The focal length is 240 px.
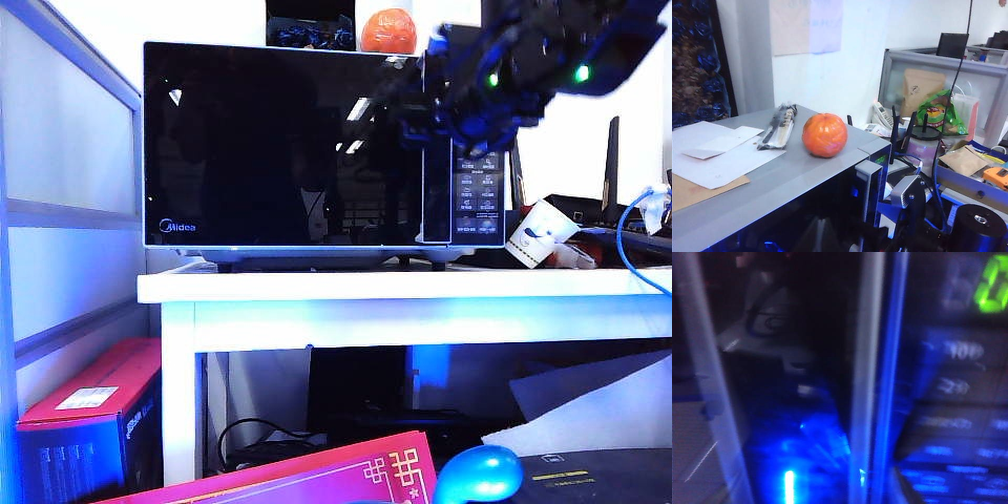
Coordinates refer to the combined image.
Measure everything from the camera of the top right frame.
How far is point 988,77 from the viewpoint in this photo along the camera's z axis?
39.79 inches

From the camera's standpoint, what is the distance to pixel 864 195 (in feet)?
1.316

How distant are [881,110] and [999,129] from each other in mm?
505

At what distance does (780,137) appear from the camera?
445 mm

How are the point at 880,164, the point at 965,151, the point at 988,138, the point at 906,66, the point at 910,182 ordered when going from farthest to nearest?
the point at 906,66 > the point at 988,138 > the point at 965,151 > the point at 880,164 > the point at 910,182

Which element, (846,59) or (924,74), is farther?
(924,74)

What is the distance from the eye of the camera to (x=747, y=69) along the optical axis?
2.666 ft

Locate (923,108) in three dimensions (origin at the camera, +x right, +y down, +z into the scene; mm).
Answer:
(342, -79, 1036)

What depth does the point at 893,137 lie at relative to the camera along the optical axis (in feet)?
2.553

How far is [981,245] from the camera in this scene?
289 millimetres

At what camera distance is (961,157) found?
82.1 cm

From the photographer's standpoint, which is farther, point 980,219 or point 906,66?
point 906,66

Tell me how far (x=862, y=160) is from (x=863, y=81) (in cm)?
70.5

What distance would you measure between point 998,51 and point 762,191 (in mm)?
2165

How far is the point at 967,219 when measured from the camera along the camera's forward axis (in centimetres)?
30.8

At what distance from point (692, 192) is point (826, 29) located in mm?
672

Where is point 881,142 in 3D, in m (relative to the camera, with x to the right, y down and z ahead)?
(0.075, 0.032, 0.480)
